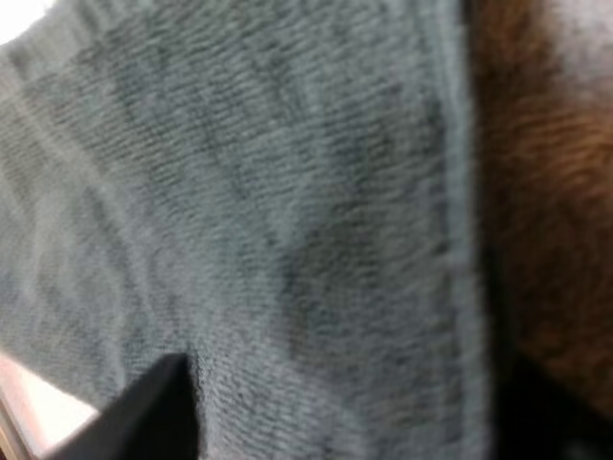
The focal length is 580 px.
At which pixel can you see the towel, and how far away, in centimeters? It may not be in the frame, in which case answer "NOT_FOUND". [288, 212], 12.2 centimeters
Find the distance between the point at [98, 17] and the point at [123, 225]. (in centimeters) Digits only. 6.0
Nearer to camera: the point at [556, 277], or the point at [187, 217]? point at [556, 277]
